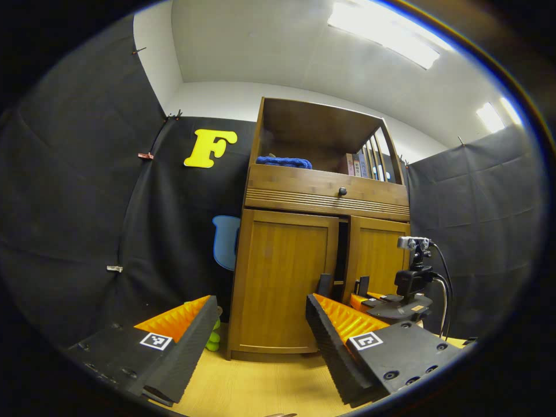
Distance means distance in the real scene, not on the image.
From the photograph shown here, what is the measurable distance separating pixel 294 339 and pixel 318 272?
0.844ft

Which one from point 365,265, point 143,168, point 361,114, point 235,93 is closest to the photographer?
point 365,265

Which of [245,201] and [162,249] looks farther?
[162,249]

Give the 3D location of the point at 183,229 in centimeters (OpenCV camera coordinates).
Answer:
(-48.4, 12.1, 86.5)

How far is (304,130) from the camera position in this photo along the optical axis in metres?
0.915

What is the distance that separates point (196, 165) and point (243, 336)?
97.0cm

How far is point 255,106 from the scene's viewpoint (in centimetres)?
161.3

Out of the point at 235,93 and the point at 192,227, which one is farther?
the point at 235,93

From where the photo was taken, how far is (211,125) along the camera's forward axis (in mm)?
1085

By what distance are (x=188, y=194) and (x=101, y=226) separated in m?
0.509

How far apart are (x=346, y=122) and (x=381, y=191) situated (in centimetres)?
49.7

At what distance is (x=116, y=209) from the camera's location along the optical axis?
0.646 meters

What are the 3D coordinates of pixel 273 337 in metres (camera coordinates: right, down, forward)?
(-0.002, 0.435, 0.428)

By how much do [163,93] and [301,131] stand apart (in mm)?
1780

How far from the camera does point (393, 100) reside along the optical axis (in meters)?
1.642

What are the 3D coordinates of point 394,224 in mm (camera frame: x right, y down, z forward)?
(400, 59, 543)

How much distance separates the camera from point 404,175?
50.04 inches

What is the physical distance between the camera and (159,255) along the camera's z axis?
0.794 metres

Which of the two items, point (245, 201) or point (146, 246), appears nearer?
point (245, 201)

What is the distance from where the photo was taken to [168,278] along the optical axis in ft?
2.554

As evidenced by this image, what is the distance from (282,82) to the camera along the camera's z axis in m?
1.812

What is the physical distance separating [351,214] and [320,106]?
60.9cm

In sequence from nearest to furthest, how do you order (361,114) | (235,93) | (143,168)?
(361,114) → (143,168) → (235,93)
